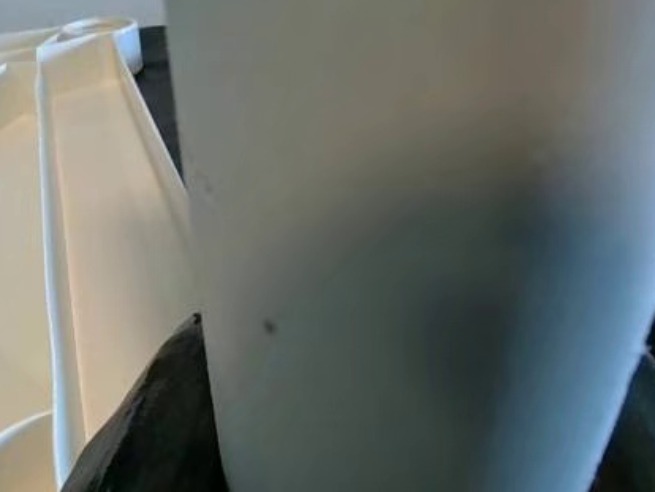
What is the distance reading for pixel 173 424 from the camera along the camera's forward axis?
2.48 inches

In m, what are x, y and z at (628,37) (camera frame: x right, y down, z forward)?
(0.022, -0.015, 0.046)

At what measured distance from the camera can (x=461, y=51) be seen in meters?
0.046

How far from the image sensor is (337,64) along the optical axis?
0.048 meters

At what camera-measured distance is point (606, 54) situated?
46 millimetres

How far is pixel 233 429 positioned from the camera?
59 millimetres

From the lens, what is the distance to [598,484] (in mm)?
61

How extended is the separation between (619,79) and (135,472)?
53 millimetres

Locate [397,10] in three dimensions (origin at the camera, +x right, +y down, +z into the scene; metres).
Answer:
(0.005, -0.017, 0.045)

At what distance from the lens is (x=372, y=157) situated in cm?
5.0

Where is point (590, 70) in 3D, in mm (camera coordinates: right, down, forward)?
(19, -13, 46)

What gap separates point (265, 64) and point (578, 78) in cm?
2.3

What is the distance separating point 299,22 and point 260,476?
0.130ft

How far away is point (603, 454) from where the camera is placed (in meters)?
0.061

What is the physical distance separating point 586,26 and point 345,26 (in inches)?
0.67

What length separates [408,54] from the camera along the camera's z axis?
4.6 centimetres
